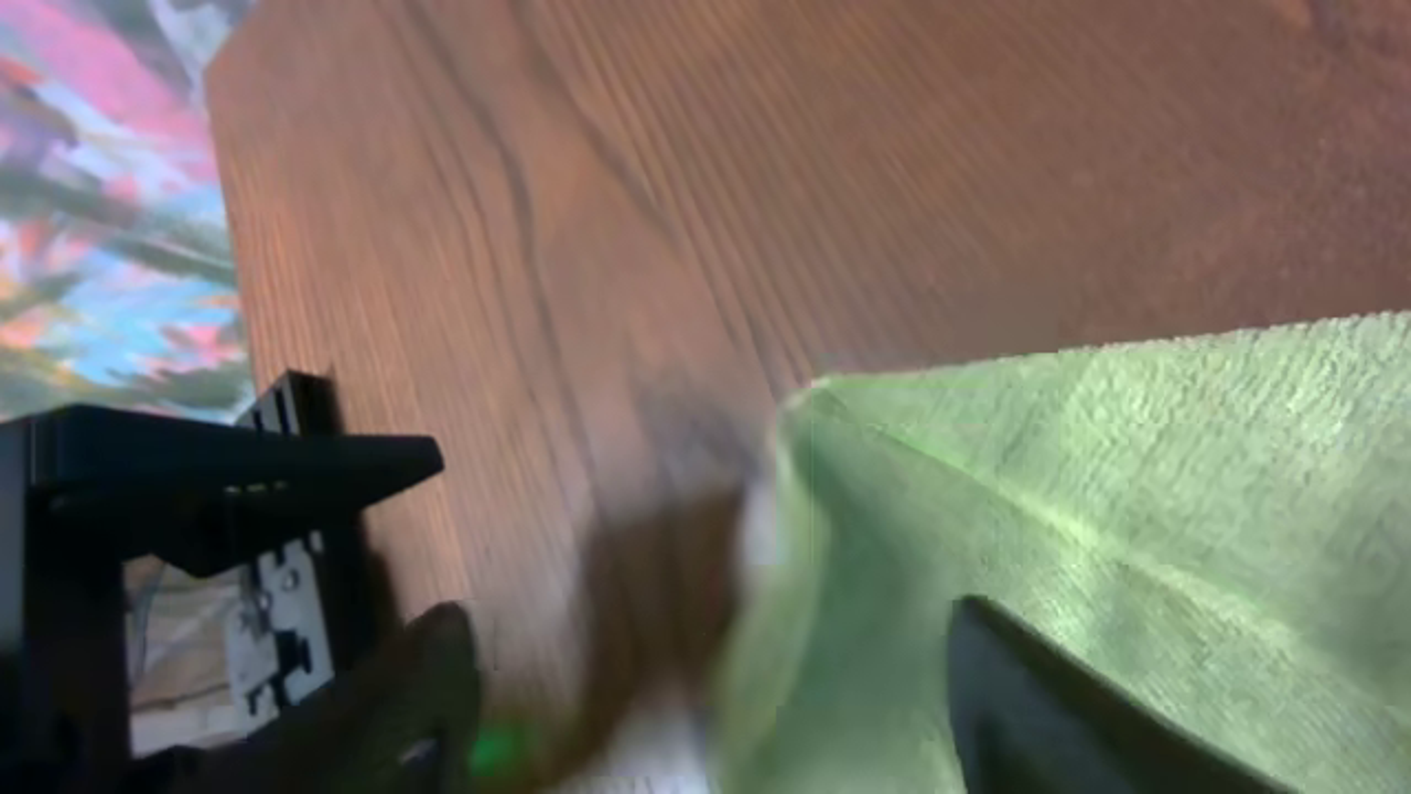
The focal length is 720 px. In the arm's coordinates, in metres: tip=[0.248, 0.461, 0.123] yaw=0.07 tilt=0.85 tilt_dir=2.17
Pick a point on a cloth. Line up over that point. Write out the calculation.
Cloth: at (1149, 488)
Where the gripper would land: (927, 627)
Gap right in the picture: about 0.060 m
Gap up in the picture: about 0.035 m
Picture right, in the arm's axes = (cos(yaw), sin(yaw)) = (cos(0.07), sin(0.07)) = (0.998, 0.070)
Picture up, in the arm's axes = (-sin(yaw), cos(yaw)) = (-0.070, 0.998)
Move = gap right * picture right + gap up * picture up = 0.060 * (0.998, 0.070) + 0.035 * (-0.070, 0.998) = (0.057, 0.039) m
New position = tip + move = (0.248, 0.461) + (0.057, 0.039) = (0.305, 0.500) m
Length of the move = sqrt(0.057^2 + 0.039^2) = 0.069 m
Lined up already (within 0.02 m)? 0.069 >= 0.02, so no
